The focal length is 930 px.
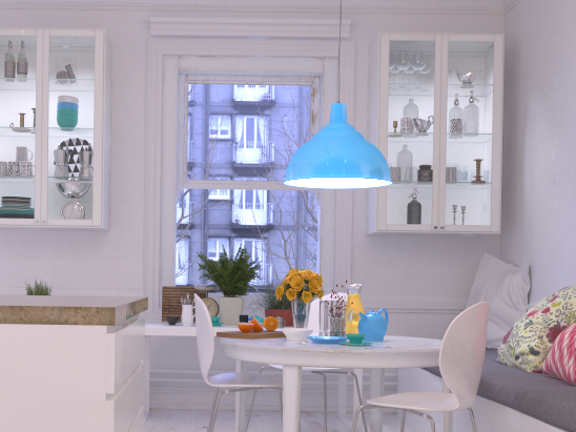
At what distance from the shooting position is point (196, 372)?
6.39m

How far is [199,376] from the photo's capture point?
6.46 metres

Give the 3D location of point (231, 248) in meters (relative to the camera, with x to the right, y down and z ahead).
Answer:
(-0.60, 0.34, 9.87)

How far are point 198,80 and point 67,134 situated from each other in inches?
43.6

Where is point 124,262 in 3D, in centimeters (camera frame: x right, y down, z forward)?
(-115, 32, 647)

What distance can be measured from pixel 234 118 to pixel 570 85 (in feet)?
7.59

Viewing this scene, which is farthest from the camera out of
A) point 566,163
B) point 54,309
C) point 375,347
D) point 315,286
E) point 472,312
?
point 566,163

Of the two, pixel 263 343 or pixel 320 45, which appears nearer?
pixel 263 343

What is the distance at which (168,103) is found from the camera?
6599mm

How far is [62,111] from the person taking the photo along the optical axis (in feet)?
20.0

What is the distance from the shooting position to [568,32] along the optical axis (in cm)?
560

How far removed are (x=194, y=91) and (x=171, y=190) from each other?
743 millimetres

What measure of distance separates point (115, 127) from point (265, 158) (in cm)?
109

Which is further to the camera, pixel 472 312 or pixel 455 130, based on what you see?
pixel 455 130

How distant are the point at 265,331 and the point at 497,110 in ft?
8.49

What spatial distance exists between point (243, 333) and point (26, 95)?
8.65ft

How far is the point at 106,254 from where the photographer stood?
6.46 m

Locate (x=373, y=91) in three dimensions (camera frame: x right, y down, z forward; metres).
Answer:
(0.57, -0.83, 6.45)

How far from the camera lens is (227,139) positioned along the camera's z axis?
6730 mm

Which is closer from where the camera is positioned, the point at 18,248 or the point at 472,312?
the point at 472,312

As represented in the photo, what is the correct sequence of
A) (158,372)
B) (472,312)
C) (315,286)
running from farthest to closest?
(158,372)
(315,286)
(472,312)

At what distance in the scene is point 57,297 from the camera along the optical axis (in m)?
3.04

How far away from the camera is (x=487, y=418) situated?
431 centimetres
